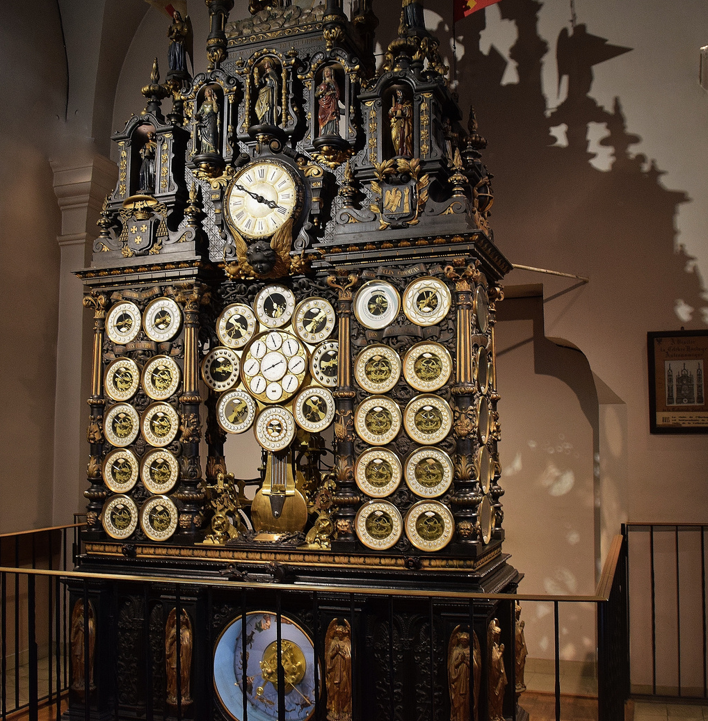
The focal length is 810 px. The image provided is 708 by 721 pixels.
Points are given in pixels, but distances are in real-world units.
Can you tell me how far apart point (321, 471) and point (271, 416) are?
29.2 inches

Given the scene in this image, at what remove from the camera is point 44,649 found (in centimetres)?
821

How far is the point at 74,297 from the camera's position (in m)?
8.61

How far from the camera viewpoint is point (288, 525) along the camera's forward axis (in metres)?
5.94

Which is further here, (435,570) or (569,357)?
(569,357)

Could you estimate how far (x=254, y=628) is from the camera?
18.8 ft

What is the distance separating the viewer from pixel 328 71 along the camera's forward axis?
595cm

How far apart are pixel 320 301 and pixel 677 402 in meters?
3.35

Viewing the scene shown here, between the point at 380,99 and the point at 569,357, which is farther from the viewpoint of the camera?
the point at 569,357

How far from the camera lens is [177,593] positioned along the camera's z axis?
4482 millimetres

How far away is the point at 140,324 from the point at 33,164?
320 centimetres

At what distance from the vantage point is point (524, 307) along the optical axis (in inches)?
321

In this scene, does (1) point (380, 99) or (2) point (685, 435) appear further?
(2) point (685, 435)

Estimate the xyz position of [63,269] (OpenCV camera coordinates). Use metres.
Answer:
(-3.10, -0.97, 8.64)

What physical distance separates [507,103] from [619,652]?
16.7 ft

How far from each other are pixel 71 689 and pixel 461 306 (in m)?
4.04

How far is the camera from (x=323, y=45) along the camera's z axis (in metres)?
6.09

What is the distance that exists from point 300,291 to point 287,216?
571 millimetres

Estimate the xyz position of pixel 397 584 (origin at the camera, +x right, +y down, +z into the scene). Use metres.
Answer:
(0.29, 1.48, 5.31)

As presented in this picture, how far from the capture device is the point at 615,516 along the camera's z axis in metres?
7.23

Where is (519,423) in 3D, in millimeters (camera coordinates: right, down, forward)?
(1672, 631, 8126)
